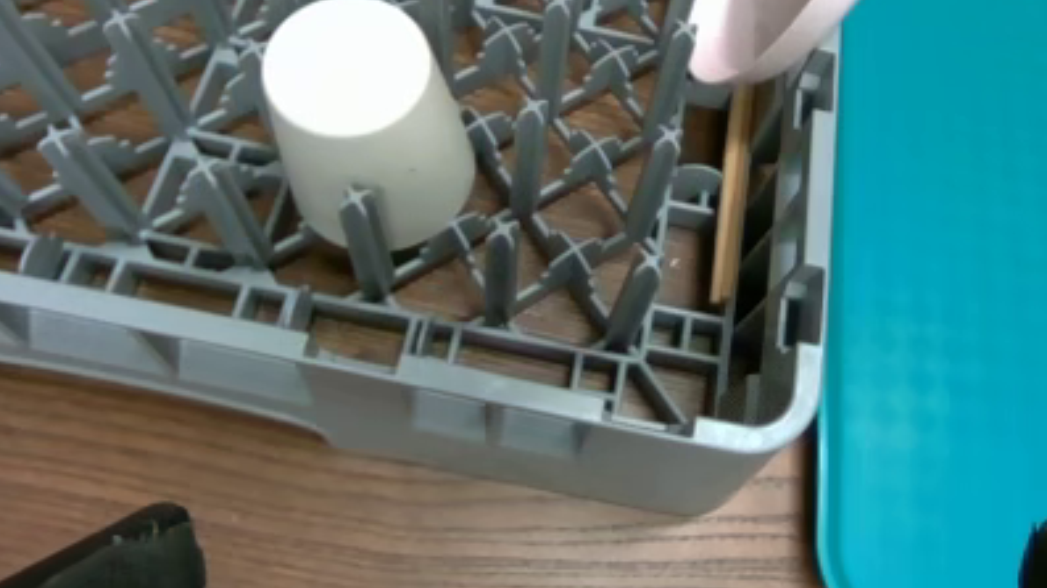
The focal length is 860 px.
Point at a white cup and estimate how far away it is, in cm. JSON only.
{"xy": [367, 130], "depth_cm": 28.2}
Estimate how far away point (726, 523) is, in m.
0.36
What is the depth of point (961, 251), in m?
0.43
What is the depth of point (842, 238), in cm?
42.1
